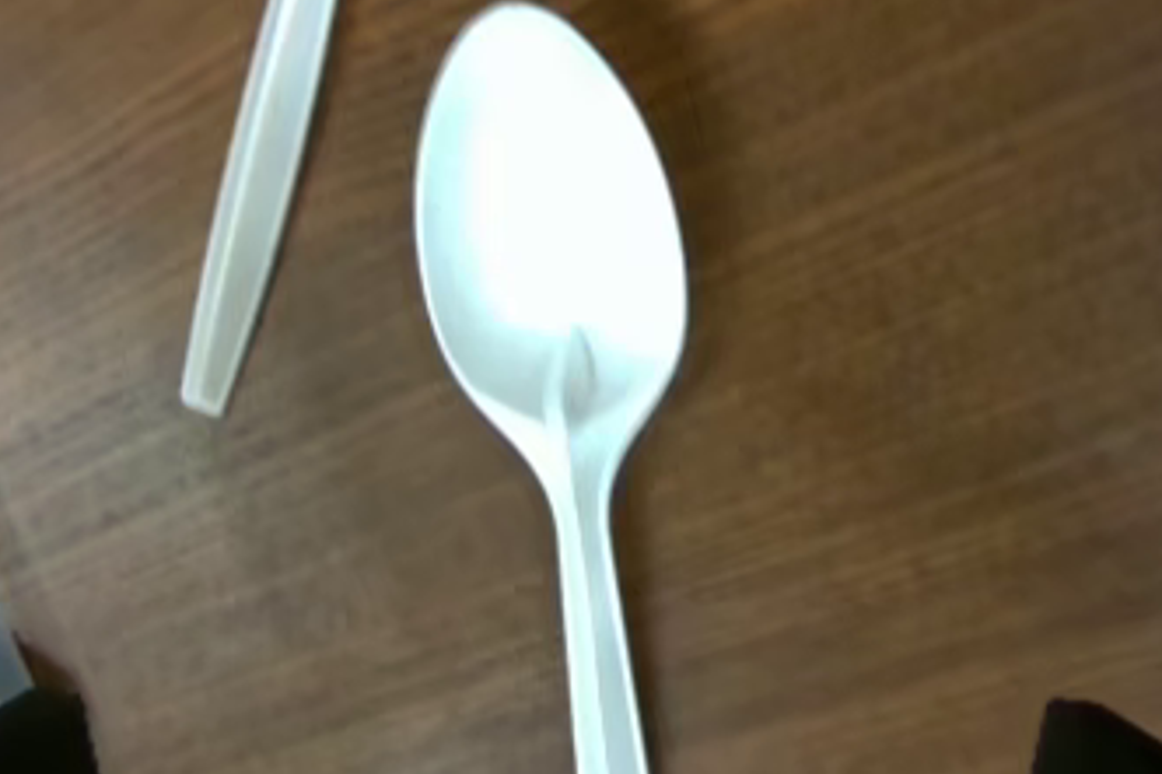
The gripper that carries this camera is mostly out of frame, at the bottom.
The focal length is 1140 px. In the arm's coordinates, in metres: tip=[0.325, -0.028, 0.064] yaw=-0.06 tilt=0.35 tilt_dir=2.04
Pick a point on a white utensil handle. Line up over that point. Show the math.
White utensil handle: at (596, 653)
Where the gripper would land: (655, 504)
Offset right in the image ~ -0.009 m
Offset up in the image ~ -0.024 m
Image right, in the arm's axes = (cos(yaw), sin(yaw)) = (cos(-0.06), sin(-0.06)) = (0.998, -0.060)
Image up, in the arm's axes = (-sin(yaw), cos(yaw)) = (0.060, 0.998)
Move = offset right * image right + offset up * image up = -0.009 * (0.998, -0.060) + (-0.024) * (0.060, 0.998) = (-0.010, -0.023) m
New position = tip + move = (0.325, -0.028) + (-0.010, -0.023) = (0.315, -0.051) m
Distance to move = sqrt((-0.010)**2 + (-0.023)**2) = 0.025 m
Lined up before the move (within 0.02 m)? 0.025 >= 0.02, so no
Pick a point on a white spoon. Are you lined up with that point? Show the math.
White spoon: at (551, 253)
Where the gripper would land: (655, 504)
Offset right in the image ~ -0.014 m
Offset up in the image ~ 0.037 m
Image right, in the arm's axes = (cos(yaw), sin(yaw)) = (cos(-0.06), sin(-0.06)) = (0.998, -0.060)
Image up, in the arm's axes = (-sin(yaw), cos(yaw)) = (0.060, 0.998)
Move = offset right * image right + offset up * image up = -0.014 * (0.998, -0.060) + 0.037 * (0.060, 0.998) = (-0.012, 0.038) m
New position = tip + move = (0.325, -0.028) + (-0.012, 0.038) = (0.313, 0.010) m
Distance to move = sqrt((-0.012)**2 + 0.038**2) = 0.040 m
Lined up (within 0.02 m)? 0.040 >= 0.02, so no
